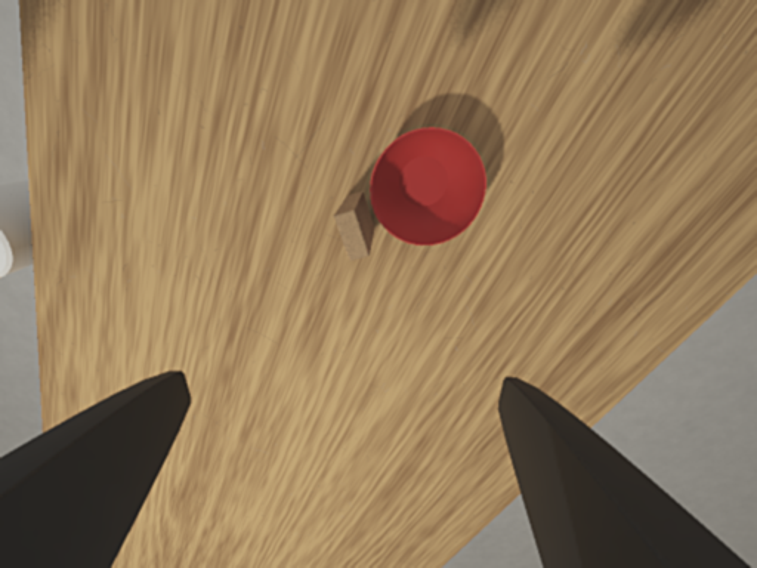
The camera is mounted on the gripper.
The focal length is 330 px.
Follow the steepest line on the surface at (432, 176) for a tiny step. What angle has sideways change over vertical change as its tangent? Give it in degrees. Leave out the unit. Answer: 90
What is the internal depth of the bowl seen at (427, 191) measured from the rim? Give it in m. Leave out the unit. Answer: 0.044
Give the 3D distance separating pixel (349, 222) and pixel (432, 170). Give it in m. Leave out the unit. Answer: 0.103
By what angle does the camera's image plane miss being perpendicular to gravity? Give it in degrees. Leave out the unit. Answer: 27
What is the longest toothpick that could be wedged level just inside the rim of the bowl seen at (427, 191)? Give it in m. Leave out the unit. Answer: 0.090
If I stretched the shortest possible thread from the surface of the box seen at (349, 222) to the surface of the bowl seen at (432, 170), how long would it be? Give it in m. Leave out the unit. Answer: 0.010
